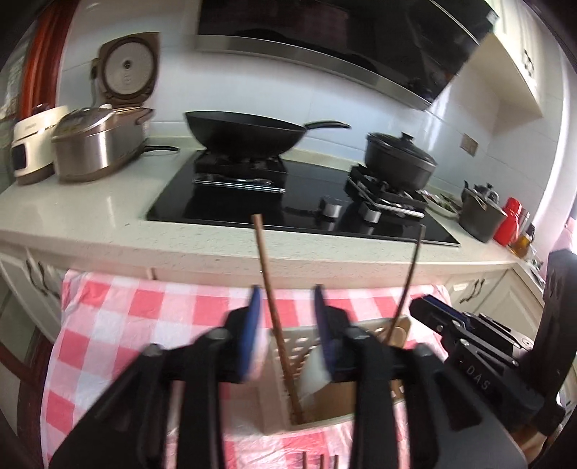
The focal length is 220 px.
how far away is the surface at (281, 280) from the camera in this shot
375 mm
What's the z-distance of the surface at (158, 127) from the camera?
662 mm
what is distance of the surface at (188, 164) to the camera
552 mm
Can you tell if the basket near (314, 424) is more than 200 mm away from the camera? (yes/no)
no
How far do you reckon the surface at (205, 152) is from the basket near (314, 424)?
541 mm
